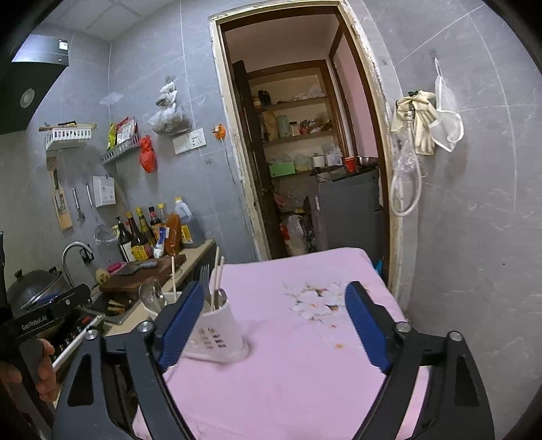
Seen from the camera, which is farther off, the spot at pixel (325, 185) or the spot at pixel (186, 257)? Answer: The spot at pixel (325, 185)
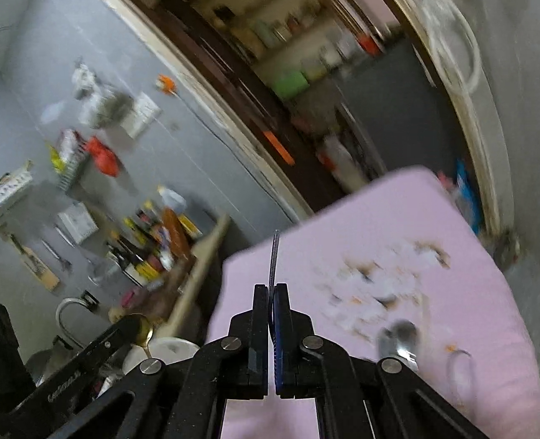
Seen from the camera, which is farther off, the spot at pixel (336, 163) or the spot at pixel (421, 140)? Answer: The spot at pixel (336, 163)
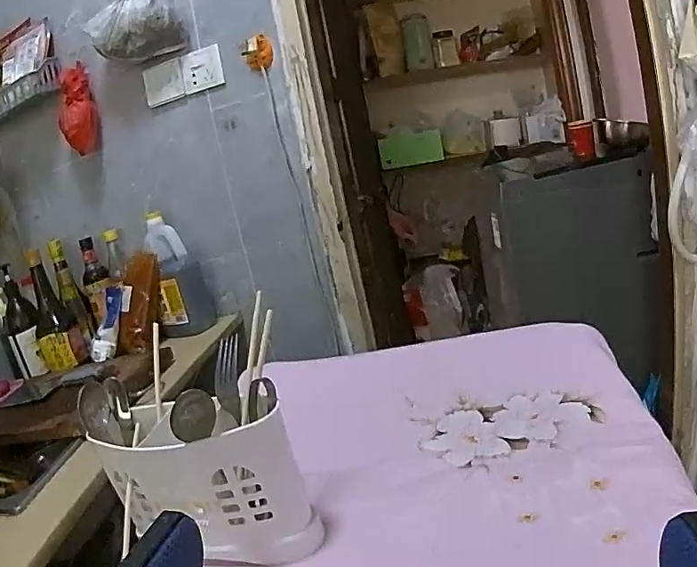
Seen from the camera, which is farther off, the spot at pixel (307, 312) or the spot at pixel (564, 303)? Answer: The spot at pixel (564, 303)
